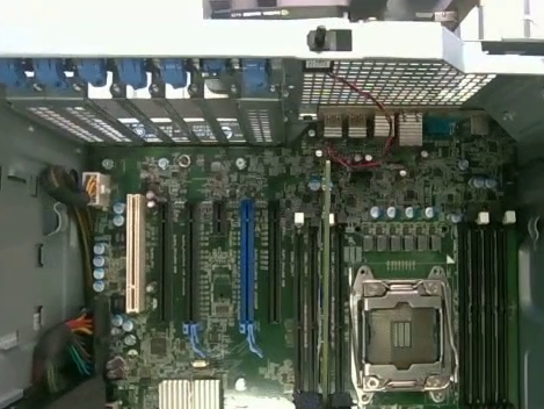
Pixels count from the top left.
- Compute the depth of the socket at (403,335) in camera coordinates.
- 33.1 centimeters.
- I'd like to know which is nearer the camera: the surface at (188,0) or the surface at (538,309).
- The surface at (538,309).
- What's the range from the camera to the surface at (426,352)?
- 32.9 centimeters.
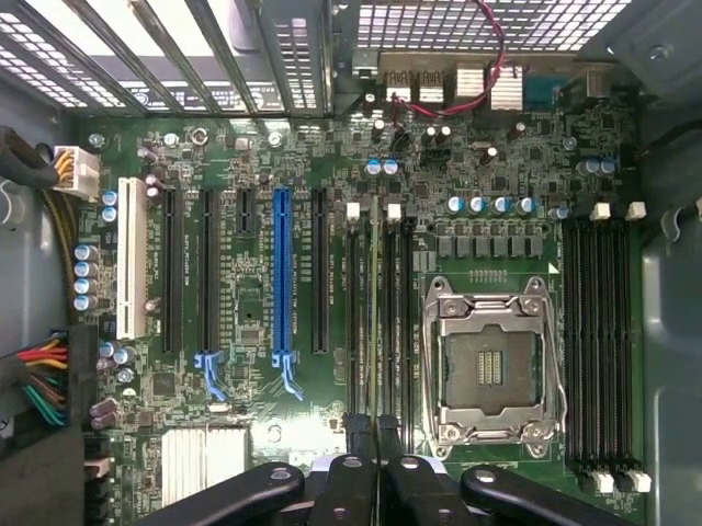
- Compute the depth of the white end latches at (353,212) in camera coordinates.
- 22.6 centimeters.
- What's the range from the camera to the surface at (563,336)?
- 24.6 centimeters.
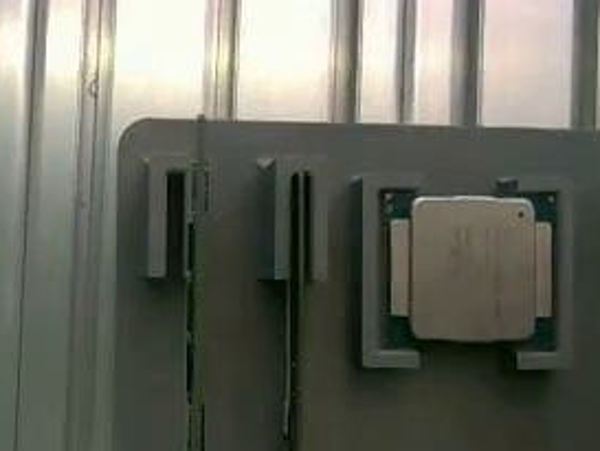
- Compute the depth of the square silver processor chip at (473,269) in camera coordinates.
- 26.9 centimeters.
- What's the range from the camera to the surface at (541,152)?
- 29.2 centimeters.
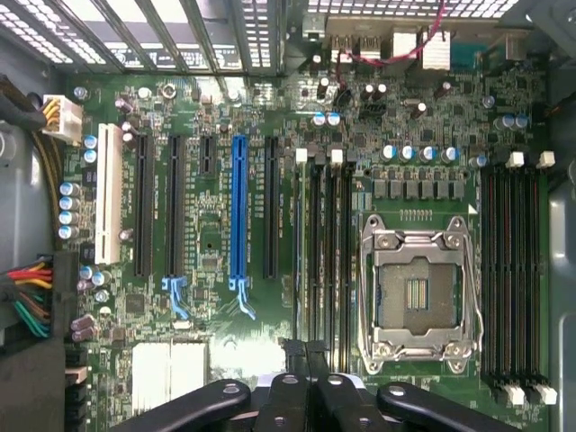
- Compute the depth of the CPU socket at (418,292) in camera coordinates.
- 22.9 centimeters.
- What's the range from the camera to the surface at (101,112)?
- 23.0 centimeters.
